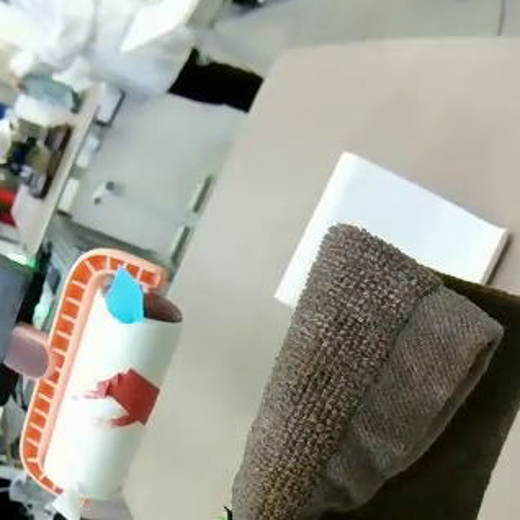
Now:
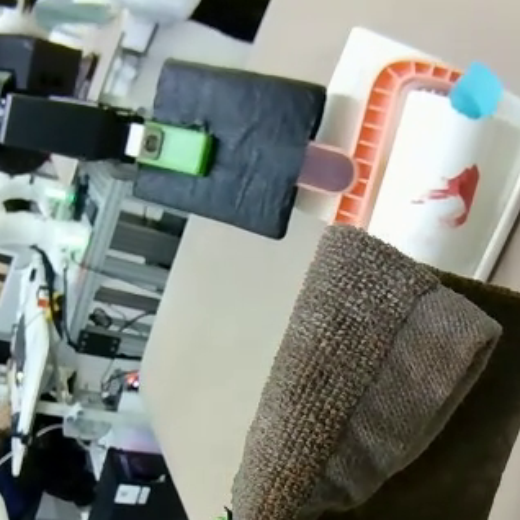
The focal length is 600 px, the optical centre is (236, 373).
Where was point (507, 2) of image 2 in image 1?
[472, 127]
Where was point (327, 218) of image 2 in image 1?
hidden
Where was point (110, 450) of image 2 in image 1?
[56, 516]
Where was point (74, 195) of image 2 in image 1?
[36, 262]
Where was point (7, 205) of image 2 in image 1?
out of view
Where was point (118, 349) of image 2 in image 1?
hidden
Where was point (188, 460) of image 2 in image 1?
out of view
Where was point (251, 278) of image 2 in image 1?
[226, 356]
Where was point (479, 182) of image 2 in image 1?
hidden
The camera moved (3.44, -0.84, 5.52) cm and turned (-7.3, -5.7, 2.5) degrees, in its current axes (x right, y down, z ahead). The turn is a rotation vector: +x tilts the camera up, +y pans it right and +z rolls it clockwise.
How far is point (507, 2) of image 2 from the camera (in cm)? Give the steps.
In image 1: (472, 127)
Lens distortion: too large to triangulate
Depth ≈ 29.5 cm
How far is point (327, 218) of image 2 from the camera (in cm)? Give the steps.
In image 1: hidden, so can't triangulate
Depth ≈ 31.3 cm
